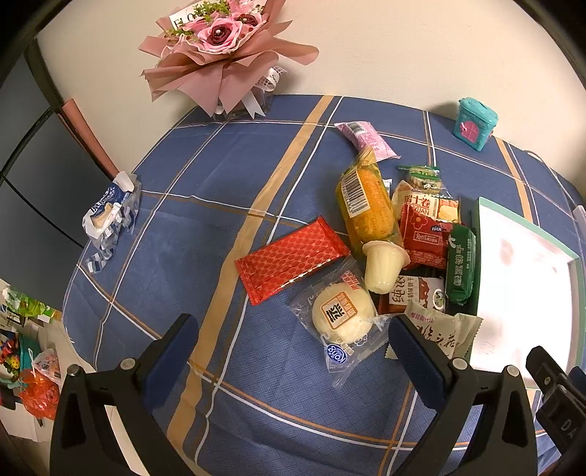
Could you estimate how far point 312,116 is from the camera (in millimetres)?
397

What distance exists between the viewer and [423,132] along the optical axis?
1.097 feet

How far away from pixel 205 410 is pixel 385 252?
248 millimetres

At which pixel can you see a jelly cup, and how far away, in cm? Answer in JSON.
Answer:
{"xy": [383, 266], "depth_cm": 18.5}

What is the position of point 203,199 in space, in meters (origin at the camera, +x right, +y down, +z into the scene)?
(-0.141, -0.083, 0.331)

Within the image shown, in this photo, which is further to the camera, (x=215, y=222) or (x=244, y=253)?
(x=215, y=222)

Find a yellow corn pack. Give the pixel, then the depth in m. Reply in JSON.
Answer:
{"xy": [366, 205], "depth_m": 0.203}

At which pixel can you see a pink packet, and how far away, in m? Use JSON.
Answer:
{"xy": [366, 139], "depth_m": 0.292}

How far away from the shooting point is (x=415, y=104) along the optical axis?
1.226 ft

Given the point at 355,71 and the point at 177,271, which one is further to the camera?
the point at 355,71

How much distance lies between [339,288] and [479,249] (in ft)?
0.580

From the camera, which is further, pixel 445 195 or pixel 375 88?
pixel 375 88

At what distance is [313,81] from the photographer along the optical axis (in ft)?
1.387

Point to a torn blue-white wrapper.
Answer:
(110, 216)

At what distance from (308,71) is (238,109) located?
0.629 ft

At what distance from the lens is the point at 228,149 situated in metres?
0.386

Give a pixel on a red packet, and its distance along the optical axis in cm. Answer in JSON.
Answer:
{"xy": [291, 258], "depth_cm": 25.0}

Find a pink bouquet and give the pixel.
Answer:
[220,48]

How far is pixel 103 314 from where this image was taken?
10.45 inches

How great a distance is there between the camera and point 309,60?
301 millimetres

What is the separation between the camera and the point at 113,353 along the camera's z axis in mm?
232

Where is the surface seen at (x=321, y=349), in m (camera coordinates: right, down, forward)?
(0.029, 0.097, 0.208)

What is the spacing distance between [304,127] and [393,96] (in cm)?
23.8
